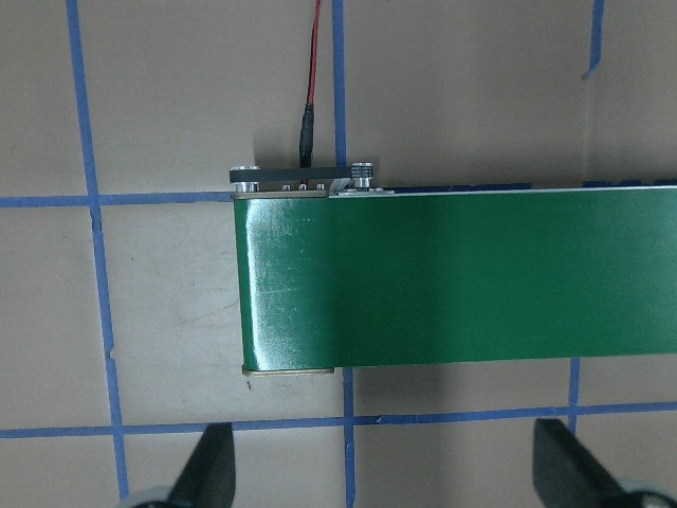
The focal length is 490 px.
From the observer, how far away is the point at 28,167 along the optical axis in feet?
1.519

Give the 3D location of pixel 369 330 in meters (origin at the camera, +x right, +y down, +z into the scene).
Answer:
(0.023, 0.068, 0.427)

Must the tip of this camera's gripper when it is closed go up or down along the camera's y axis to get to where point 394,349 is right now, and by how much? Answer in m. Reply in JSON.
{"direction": "down", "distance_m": 0.027}

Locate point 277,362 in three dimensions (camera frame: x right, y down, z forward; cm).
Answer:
(-5.7, 9.5, 42.7)

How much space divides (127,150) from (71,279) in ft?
0.460

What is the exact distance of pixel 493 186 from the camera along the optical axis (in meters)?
0.484

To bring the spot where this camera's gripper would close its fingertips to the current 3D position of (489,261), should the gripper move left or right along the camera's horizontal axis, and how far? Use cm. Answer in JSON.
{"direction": "right", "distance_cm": 11.4}

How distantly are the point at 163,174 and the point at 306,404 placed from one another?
27.4 centimetres

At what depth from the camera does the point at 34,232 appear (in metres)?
0.473

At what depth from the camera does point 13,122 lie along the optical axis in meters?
0.455

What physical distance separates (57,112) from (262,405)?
349 millimetres

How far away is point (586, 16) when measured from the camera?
1.512 ft

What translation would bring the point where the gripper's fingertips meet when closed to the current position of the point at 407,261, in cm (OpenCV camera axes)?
(4.3, -5.1, 25.9)

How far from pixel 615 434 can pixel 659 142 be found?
1.029 feet

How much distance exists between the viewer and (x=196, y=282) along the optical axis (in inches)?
19.22

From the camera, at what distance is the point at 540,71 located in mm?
468

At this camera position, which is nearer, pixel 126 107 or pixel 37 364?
pixel 126 107

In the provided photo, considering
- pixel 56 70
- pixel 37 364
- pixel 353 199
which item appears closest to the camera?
pixel 353 199

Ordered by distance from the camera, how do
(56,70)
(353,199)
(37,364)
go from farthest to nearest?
(37,364) → (56,70) → (353,199)

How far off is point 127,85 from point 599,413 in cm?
58.6

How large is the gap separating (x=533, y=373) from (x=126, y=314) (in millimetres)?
426

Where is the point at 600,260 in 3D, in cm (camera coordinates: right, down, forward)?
(22.4, 0.7, 42.7)

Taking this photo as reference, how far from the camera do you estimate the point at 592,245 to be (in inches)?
16.70

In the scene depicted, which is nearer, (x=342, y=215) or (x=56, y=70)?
(x=342, y=215)

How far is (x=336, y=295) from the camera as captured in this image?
42.1 centimetres

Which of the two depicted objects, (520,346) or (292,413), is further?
(292,413)

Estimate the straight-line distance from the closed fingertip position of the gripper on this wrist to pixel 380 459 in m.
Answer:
0.404
